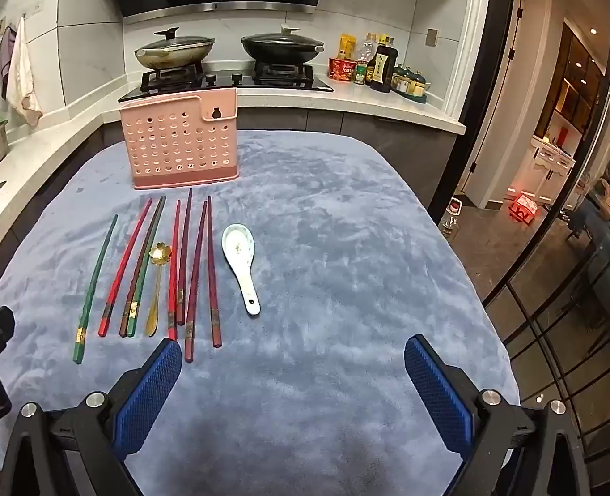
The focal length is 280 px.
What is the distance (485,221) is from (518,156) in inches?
26.72

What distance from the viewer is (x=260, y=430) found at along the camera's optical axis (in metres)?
0.180

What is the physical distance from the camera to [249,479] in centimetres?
15.0

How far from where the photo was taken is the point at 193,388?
196mm

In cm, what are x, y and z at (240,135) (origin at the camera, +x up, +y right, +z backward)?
(25.8, -14.5, -58.7)

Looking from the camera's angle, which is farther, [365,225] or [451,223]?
[451,223]

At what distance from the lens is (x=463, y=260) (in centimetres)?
157.0

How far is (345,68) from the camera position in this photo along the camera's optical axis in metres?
1.064

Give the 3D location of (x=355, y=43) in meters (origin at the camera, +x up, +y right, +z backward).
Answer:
(1.034, 0.265, -1.101)

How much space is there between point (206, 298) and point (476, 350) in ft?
0.972

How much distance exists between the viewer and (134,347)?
213 millimetres

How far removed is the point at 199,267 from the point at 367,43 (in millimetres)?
1342

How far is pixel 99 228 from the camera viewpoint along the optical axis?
1.059ft

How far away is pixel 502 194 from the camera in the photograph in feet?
6.738

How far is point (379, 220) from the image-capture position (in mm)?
385

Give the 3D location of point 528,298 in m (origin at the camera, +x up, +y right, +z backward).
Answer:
(-0.305, 1.493, -1.376)

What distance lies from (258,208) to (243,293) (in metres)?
0.147

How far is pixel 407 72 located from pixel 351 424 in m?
1.395

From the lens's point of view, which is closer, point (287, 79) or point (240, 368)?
point (240, 368)

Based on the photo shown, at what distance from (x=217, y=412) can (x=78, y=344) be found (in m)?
0.163

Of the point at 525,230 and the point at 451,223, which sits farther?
the point at 525,230

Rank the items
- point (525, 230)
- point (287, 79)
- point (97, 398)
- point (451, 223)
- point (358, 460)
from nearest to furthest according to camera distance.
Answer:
1. point (97, 398)
2. point (358, 460)
3. point (287, 79)
4. point (451, 223)
5. point (525, 230)

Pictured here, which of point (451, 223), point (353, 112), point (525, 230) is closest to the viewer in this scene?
point (353, 112)
